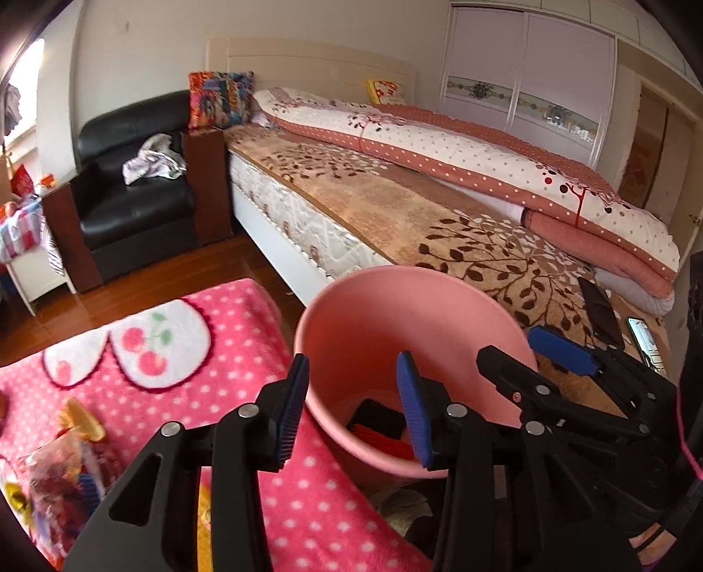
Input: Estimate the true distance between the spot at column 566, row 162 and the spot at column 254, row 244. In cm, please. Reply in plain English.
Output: It comes to 169.4 centimeters.
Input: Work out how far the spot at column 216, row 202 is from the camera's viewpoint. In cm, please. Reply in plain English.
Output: 108.5 centimeters.
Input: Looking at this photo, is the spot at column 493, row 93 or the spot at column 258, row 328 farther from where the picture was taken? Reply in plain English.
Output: The spot at column 493, row 93 is farther.
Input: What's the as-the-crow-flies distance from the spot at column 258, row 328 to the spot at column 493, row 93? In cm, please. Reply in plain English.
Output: Roughly 291.4 centimeters in a straight line.
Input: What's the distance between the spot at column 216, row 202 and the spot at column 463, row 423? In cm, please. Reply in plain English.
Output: I'd say 128.5 centimeters.
